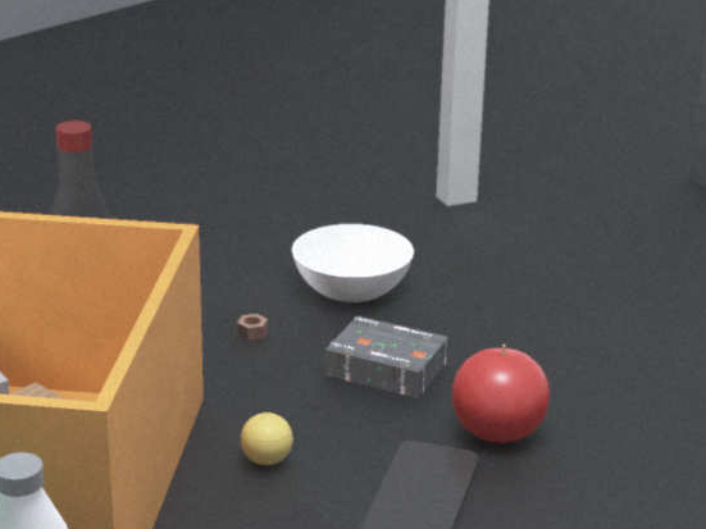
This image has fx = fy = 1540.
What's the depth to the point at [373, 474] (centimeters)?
approx. 127 cm
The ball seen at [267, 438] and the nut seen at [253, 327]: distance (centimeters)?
approx. 23 cm
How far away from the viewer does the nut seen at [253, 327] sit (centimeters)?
approx. 146 cm
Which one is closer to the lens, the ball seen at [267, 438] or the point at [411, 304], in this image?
the ball seen at [267, 438]
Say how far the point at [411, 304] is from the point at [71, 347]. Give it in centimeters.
approx. 36 cm
